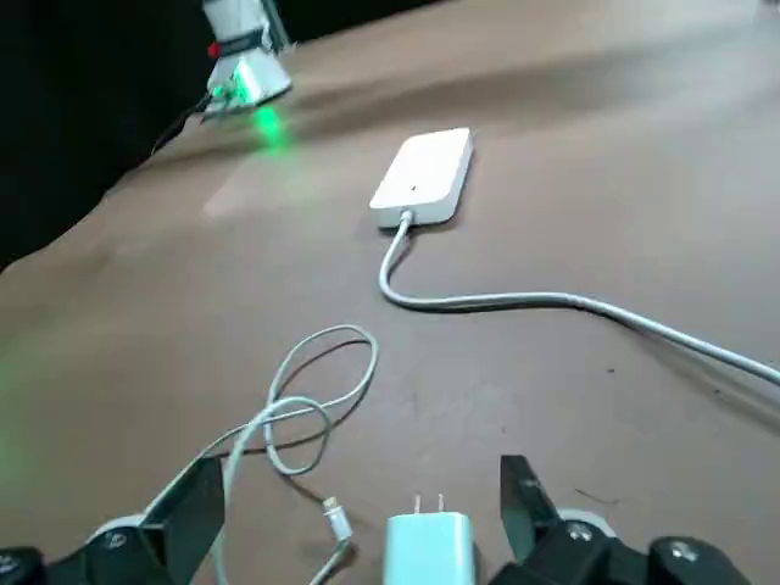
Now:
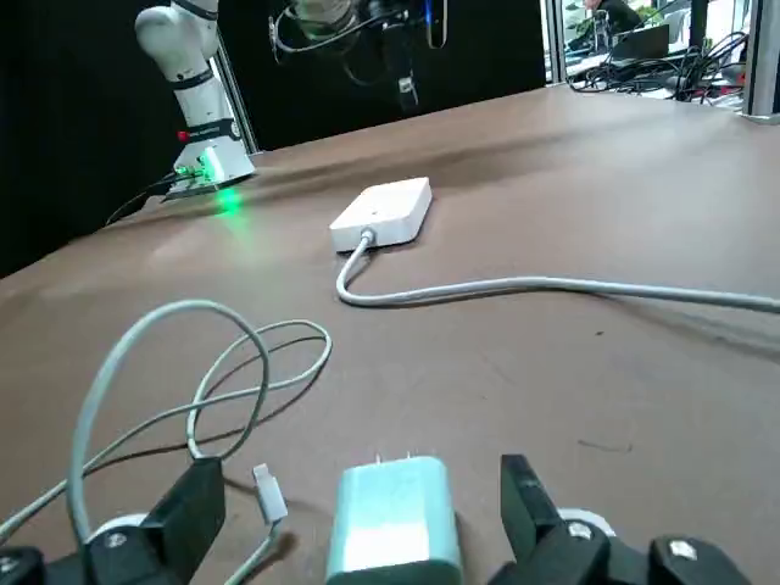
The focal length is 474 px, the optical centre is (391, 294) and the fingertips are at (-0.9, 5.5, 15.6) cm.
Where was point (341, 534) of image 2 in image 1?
[391, 576]
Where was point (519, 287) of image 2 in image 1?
[548, 300]
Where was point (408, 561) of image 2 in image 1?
out of view
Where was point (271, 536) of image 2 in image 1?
[339, 550]
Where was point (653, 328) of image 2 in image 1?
[661, 370]
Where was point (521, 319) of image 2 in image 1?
[545, 343]
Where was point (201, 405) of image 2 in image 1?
[273, 419]
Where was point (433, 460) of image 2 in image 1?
[460, 515]
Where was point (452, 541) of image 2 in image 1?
[471, 583]
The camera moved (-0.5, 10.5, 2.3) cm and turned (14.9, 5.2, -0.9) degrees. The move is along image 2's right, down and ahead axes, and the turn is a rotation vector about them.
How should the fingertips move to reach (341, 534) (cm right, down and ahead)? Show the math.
Same point in image 1: (391, 576)
Lens distortion: small
With the camera's turn undone = (391, 576) rotated by (-14.9, -5.2, 0.9) degrees = (336, 781)
Disparity in y = 781 - 534 = 247 px
Pixels from centre = 781 - 294 = 487 px
Depth = (focal length * move down - pixels from centre * move ahead) / disparity = (474 * 10.5 - 487 * 2.3) / 247 = (4977 - 1120.1) / 247 = 3856.9 / 247 = 15.6 cm
Right of the camera = (x - centre x) * depth / focal length = (341 - 391) * 15.6 / 474 = -1.6 cm
Down from the camera = (y - centre y) * depth / focal length = (534 - 294) * 15.6 / 474 = 7.9 cm
Offset = (right, down, depth) - fingertips = (-1.6, 7.9, 15.6) - (-0.9, 5.5, 15.6) = (-0.7, 2.4, 0.0) cm
Between the fingers? no
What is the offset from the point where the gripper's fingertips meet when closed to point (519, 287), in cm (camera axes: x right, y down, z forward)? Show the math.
Same point in image 1: (548, 300)
Lens distortion: small
With the camera's turn undone = (548, 300) rotated by (-14.9, -5.2, 0.9) degrees = (505, 427)
Disparity in y = 427 - 287 = 140 px
Pixels from centre = 427 - 294 = 133 px
Depth = (focal length * move down - pixels from centre * move ahead) / disparity = (474 * 10.5 - 133 * 2.3) / 140 = (4977 - 305.9) / 140 = 4671.1 / 140 = 33.4 cm
Right of the camera = (x - centre x) * depth / focal length = (519 - 391) * 33.4 / 474 = 9.0 cm
Down from the camera = (y - centre y) * depth / focal length = (287 - 294) * 33.4 / 474 = -0.5 cm
Offset = (right, down, depth) - fingertips = (9.0, -0.5, 33.4) - (-0.9, 5.5, 15.6) = (9.9, -6.0, 17.8) cm
Between the fingers? no
